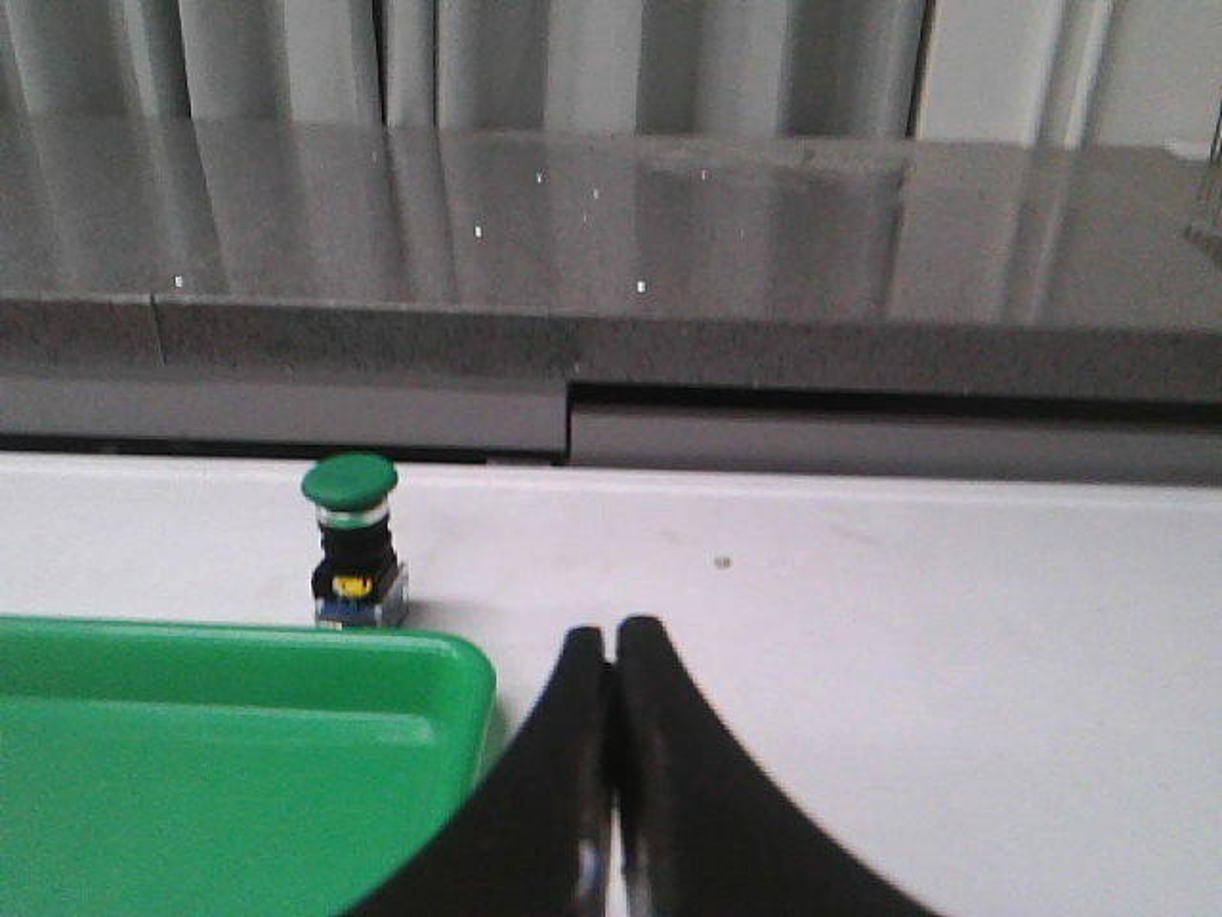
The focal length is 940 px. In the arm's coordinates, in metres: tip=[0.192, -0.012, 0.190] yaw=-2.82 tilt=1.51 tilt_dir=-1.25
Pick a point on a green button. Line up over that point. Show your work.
Green button: at (350, 482)
Spot straight below the gripper: below the picture
Gap right in the picture ≈ -0.105 m
Gap up in the picture ≈ 0.246 m
Picture right, in the arm's axes = (cos(yaw), sin(yaw)) = (cos(-2.82), sin(-2.82)) = (-0.949, -0.316)
Picture up, in the arm's axes = (-sin(yaw), cos(yaw)) = (0.316, -0.949)
Move = gap right × picture right + gap up × picture up = -0.105 × (-0.949, -0.316) + 0.246 × (0.316, -0.949) = (0.177, -0.200) m
New position = tip + move = (0.192, -0.012) + (0.177, -0.200) = (0.369, -0.212) m
Distance to move = √(0.177² + (-0.200)²) = 0.267 m
Lined up before moving (within 0.02 m)? 0.267 ≥ 0.02, so no
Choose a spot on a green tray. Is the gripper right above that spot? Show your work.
Green tray: at (197, 768)
Spot straight below the gripper: below the picture
Gap right in the picture ≈ -0.148 m
Gap up in the picture ≈ 0.170 m
Picture right, in the arm's axes = (cos(yaw), sin(yaw)) = (cos(-2.82), sin(-2.82)) = (-0.949, -0.316)
Picture up, in the arm's axes = (-sin(yaw), cos(yaw)) = (0.316, -0.949)
Move = gap right × picture right + gap up × picture up = -0.148 × (-0.949, -0.316) + 0.170 × (0.316, -0.949) = (0.194, -0.115) m
New position = tip + move = (0.192, -0.012) + (0.194, -0.115) = (0.386, -0.127) m
Distance to move = √(0.194² + (-0.115)²) = 0.226 m
Lined up (within 0.02 m)? 0.226 ≥ 0.02, so no
